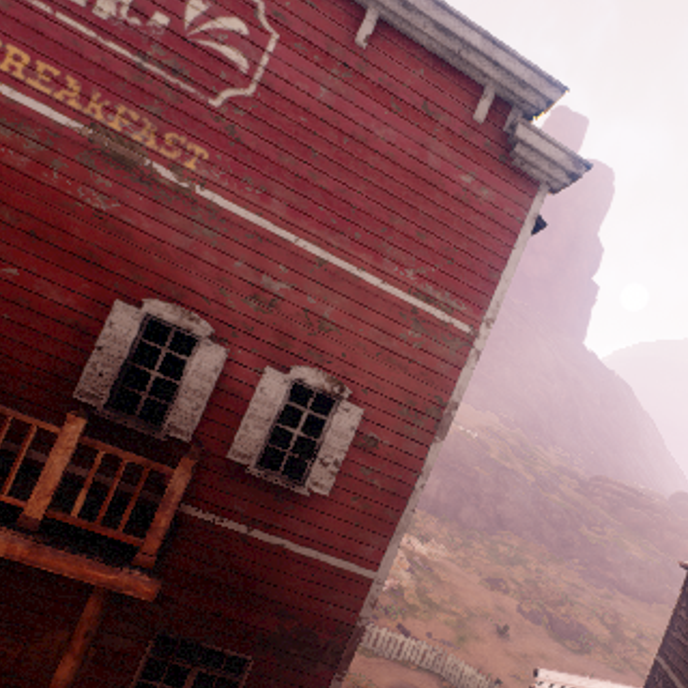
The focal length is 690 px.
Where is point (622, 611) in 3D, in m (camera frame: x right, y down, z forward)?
(16.58, 15.94, 36.93)

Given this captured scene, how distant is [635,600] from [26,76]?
42.9 metres

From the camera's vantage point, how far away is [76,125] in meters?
10.0

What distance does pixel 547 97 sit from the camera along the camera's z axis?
10.8m

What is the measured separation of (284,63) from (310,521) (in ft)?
20.7

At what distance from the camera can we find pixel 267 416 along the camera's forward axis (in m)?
9.96

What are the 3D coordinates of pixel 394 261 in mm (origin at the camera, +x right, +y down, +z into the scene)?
(824, -1139, 10497)

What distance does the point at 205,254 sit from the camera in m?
10.1

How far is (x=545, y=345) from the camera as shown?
77.6 meters

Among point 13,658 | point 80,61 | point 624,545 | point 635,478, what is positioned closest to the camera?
point 13,658

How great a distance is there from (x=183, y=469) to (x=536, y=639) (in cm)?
2823

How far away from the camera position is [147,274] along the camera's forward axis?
9982mm

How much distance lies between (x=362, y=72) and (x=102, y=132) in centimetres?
354

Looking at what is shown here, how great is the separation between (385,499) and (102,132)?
6.03m

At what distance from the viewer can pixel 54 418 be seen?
9645 millimetres

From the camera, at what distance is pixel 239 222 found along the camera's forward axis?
1021 centimetres

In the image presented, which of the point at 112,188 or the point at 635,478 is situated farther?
the point at 635,478

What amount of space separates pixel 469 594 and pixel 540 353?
48.0 meters

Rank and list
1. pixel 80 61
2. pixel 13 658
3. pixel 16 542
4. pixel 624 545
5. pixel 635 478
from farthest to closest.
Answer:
pixel 635 478, pixel 624 545, pixel 80 61, pixel 13 658, pixel 16 542

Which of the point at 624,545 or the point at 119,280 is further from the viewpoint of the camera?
the point at 624,545

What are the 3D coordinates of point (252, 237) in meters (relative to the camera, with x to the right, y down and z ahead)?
(-1.13, -1.35, 10.23)

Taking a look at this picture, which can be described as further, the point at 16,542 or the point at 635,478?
the point at 635,478

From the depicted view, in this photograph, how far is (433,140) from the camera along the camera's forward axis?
1076 centimetres
